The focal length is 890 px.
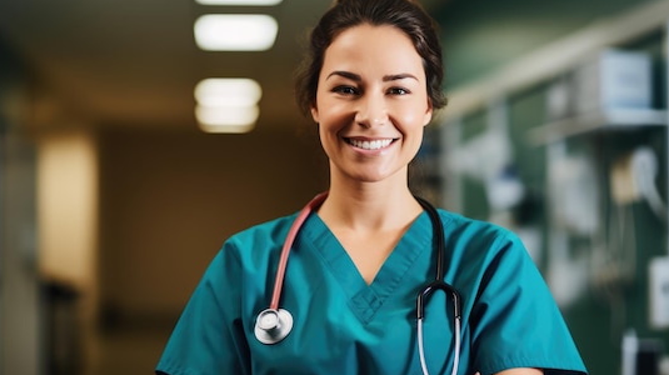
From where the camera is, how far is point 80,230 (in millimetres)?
8688

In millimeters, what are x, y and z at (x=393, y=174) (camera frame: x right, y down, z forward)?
(81, -18, 1232)

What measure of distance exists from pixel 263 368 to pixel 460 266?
30cm

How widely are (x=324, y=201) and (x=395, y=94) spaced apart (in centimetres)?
25

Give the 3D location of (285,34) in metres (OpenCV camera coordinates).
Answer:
(-0.29, -0.90, 5.26)

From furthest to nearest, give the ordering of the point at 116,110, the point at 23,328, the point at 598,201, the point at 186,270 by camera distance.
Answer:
the point at 186,270
the point at 116,110
the point at 23,328
the point at 598,201

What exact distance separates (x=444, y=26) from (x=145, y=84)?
129 inches

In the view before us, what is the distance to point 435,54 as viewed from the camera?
1.24m

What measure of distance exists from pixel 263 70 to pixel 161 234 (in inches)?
237

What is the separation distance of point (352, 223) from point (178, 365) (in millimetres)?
315

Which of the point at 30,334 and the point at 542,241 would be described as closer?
the point at 542,241

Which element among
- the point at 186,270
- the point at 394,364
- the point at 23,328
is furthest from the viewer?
the point at 186,270

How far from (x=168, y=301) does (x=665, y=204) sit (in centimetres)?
1001

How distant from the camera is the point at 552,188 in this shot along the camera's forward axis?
3.48m

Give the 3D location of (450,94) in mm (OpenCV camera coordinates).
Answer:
(645, -517, 4967)

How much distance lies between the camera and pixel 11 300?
19.1 feet

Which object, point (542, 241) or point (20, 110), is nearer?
point (542, 241)

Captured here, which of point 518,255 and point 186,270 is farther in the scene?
point 186,270

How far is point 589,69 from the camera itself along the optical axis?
9.23 feet

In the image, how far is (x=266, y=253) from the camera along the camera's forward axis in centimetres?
128

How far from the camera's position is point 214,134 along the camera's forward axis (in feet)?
39.7

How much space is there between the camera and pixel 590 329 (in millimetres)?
3171

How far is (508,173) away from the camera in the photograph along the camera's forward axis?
12.5 ft
